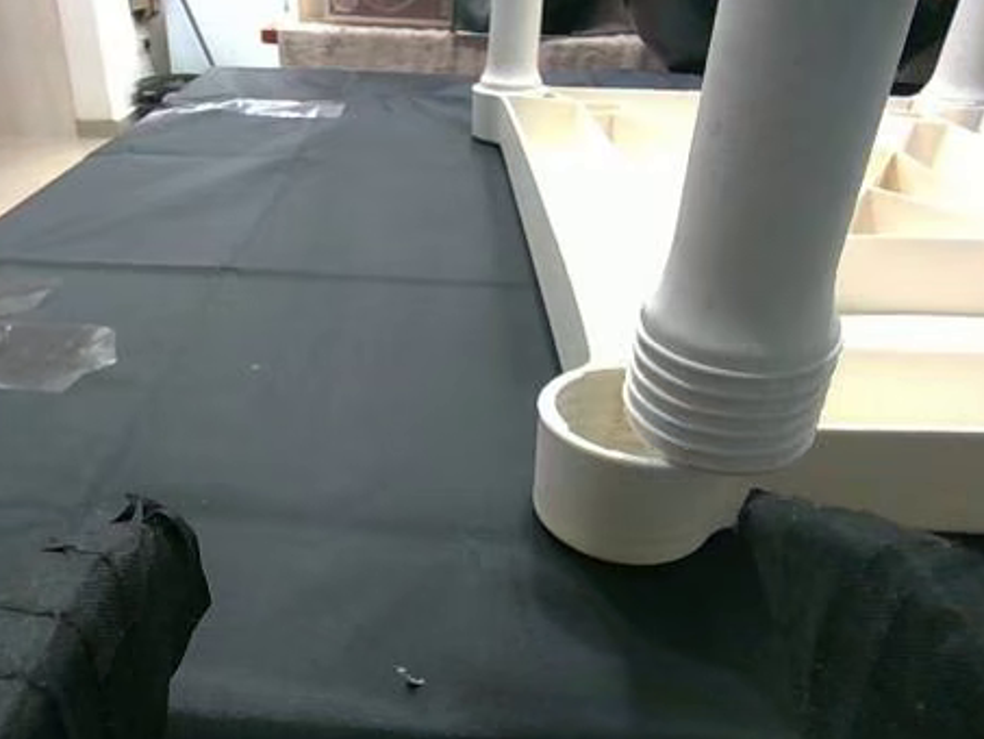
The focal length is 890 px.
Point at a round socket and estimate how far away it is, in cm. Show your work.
Pixel: (628, 496)
Endpoints: (539, 415), (702, 542)
Size in the image = sqrt((702 - 539)^2 + (542 - 415)^2) = 207 px
True size: about 5.4 cm
Depth = focal length * true size / size in the image = 890 * 5.4 / 207 = 23.2 cm
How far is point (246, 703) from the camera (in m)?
0.199
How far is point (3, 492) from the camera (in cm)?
26.8
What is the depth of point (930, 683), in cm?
7.2
